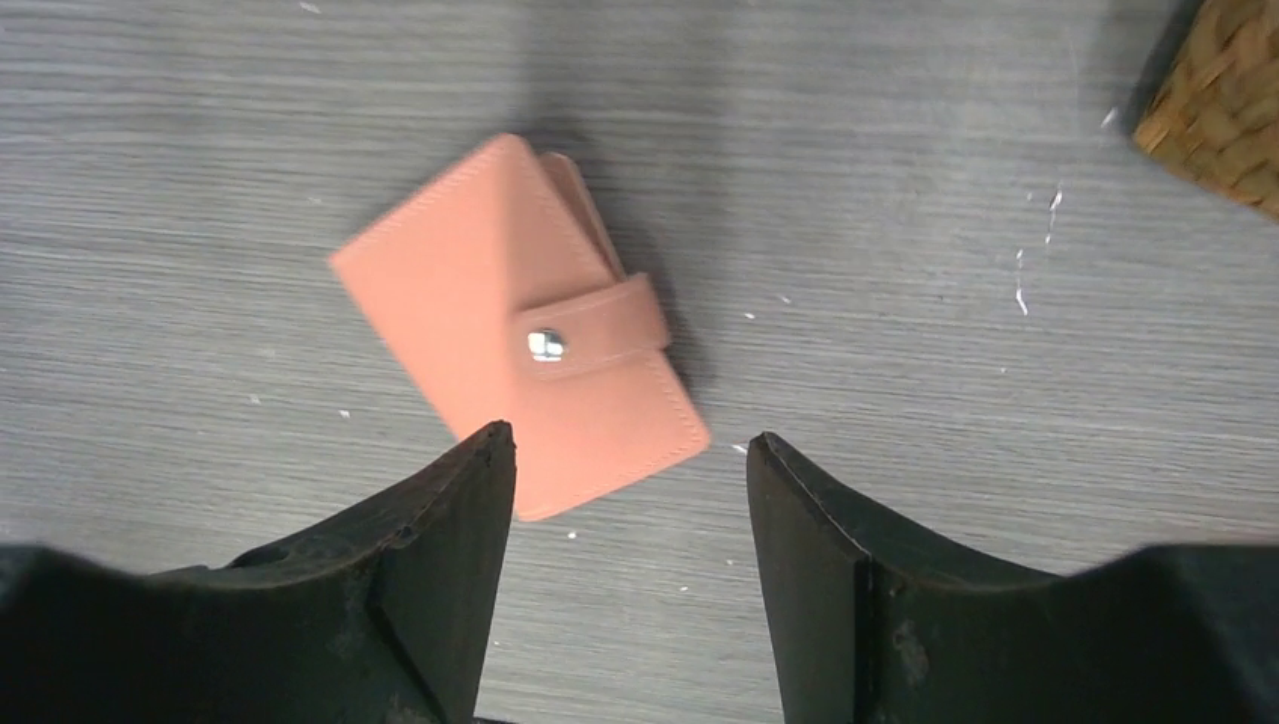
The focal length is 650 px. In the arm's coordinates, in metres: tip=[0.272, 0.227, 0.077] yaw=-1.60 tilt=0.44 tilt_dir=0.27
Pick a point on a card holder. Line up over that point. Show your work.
Card holder: at (513, 317)
Spot straight below the gripper: (652, 359)
Error right in the image ≈ -0.039 m
Error up in the image ≈ 0.011 m
Image right, in the arm's axes = (cos(yaw), sin(yaw)) = (cos(-1.60), sin(-1.60)) = (-0.029, -1.000)
Image up, in the arm's axes = (-sin(yaw), cos(yaw)) = (1.000, -0.029)
Move = error right * image right + error up * image up = -0.039 * (-0.029, -1.000) + 0.011 * (1.000, -0.029) = (0.012, 0.039) m
New position = tip + move = (0.272, 0.227) + (0.012, 0.039) = (0.284, 0.266) m
Length of the move = sqrt(0.012^2 + 0.039^2) = 0.041 m
Lined up before moving (within 0.02 m)? 0.041 >= 0.02, so no
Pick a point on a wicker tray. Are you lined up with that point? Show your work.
Wicker tray: at (1210, 124)
Spot straight below the gripper: (652, 359)
Error right in the image ≈ 0.118 m
Error up in the image ≈ 0.067 m
Image right, in the arm's axes = (cos(yaw), sin(yaw)) = (cos(-1.60), sin(-1.60)) = (-0.029, -1.000)
Image up, in the arm's axes = (-sin(yaw), cos(yaw)) = (1.000, -0.029)
Move = error right * image right + error up * image up = 0.118 * (-0.029, -1.000) + 0.067 * (1.000, -0.029) = (0.064, -0.120) m
New position = tip + move = (0.272, 0.227) + (0.064, -0.120) = (0.336, 0.107) m
Length of the move = sqrt(0.064^2 + (-0.120)^2) = 0.136 m
Lined up (within 0.02 m)? 0.136 >= 0.02, so no
